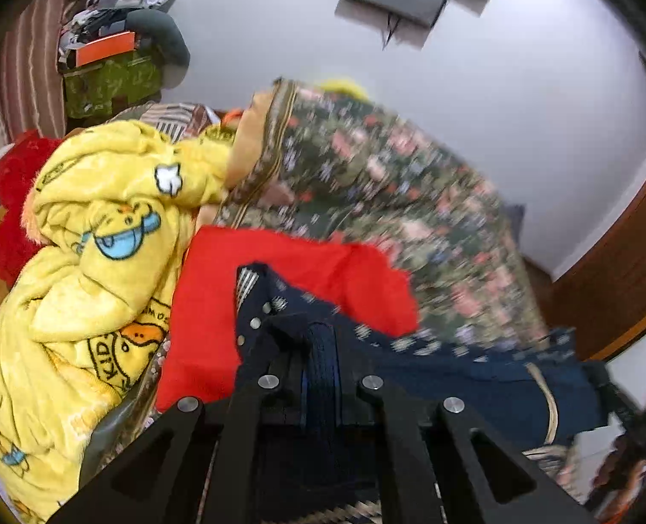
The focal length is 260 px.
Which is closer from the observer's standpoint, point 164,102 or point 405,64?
point 405,64

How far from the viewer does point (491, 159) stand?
111.9 centimetres

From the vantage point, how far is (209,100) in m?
1.105

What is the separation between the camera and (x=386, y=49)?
0.840m

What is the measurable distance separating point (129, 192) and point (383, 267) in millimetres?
286

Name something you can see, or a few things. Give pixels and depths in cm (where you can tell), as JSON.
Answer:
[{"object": "navy garment", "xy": [470, 374]}, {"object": "yellow cartoon-print fleece", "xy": [95, 264]}, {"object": "red garment", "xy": [299, 257], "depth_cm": 28.1}]

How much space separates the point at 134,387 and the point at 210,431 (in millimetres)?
198

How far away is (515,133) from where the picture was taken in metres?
0.962

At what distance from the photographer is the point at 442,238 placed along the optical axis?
397 mm

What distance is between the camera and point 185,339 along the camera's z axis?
0.619 feet

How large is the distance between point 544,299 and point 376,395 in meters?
2.190

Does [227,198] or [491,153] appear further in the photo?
[491,153]

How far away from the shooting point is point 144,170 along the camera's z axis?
0.231 meters

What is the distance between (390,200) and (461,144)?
1029 mm

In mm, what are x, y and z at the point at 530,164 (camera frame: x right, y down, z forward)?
(1167, -553, 1057)

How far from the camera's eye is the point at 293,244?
28.7cm

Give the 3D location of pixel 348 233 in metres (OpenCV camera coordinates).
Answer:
(0.041, -0.046, 0.414)

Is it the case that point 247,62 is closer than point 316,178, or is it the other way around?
point 316,178
